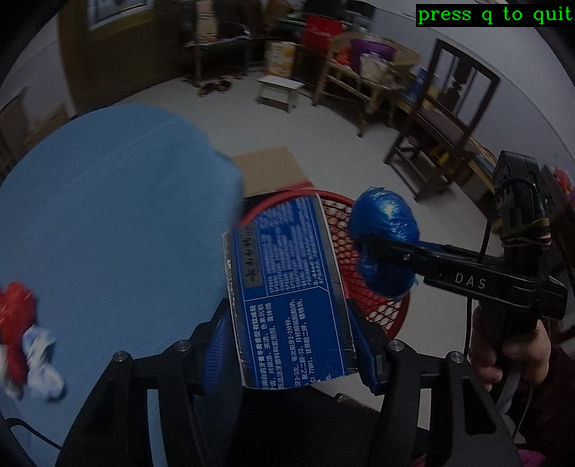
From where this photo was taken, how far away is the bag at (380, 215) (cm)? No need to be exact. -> 19
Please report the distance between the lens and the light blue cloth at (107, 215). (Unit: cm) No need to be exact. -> 20
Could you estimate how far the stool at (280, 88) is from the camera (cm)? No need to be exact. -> 128
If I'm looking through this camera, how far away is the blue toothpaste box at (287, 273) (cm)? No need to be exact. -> 11
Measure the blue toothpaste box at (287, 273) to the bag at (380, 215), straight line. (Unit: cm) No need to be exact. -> 13
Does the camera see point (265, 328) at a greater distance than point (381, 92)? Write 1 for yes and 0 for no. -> 0
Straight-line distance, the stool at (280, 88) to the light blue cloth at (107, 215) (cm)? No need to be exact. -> 153
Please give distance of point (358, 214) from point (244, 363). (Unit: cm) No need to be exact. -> 17
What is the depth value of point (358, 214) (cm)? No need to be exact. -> 21
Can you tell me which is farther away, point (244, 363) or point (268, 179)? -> point (268, 179)
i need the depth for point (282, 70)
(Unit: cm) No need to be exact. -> 168
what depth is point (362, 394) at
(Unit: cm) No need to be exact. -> 65
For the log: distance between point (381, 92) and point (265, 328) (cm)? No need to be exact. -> 162
